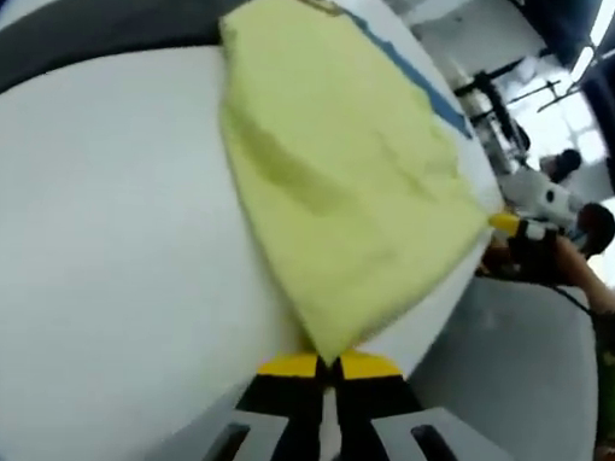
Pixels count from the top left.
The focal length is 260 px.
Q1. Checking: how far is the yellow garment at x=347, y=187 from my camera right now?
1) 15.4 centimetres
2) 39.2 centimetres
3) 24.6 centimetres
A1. 1)

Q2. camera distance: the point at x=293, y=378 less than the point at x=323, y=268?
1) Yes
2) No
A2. 1)

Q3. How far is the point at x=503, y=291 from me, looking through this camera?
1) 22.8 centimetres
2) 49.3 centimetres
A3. 1)

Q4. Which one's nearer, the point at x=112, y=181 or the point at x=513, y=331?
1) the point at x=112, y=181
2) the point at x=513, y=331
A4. 1)

